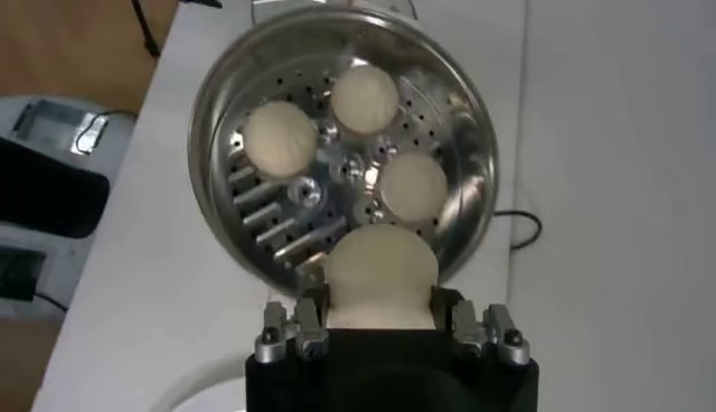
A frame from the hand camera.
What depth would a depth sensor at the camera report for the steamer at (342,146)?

Along the camera's viewing axis, the steamer at (342,146) is 15.5 in out.

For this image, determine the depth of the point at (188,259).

The estimated depth of the point at (188,259) from the camera is 19.2 in.

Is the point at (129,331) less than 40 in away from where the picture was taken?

yep

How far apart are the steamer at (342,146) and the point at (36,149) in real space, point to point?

As the crow flies, the steamer at (342,146) to the point at (36,149) is 41.4 in.

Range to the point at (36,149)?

The point at (36,149) has a depth from the camera of 38.8 in.

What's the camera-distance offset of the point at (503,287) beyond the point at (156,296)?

The additional distance from the camera to the point at (503,287), beyond the point at (156,296), is 4.1 in.

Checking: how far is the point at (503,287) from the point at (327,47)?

The distance from the point at (503,287) to the point at (327,47) is 17.1 in.

